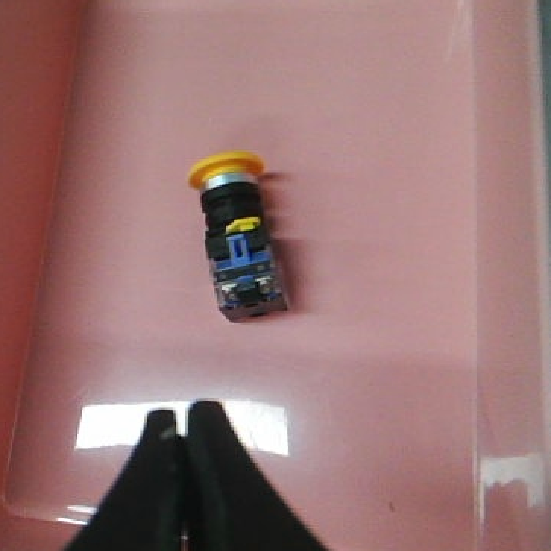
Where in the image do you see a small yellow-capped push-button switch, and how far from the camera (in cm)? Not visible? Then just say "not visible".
(237, 243), 31.7 cm
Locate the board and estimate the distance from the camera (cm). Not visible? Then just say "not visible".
not visible
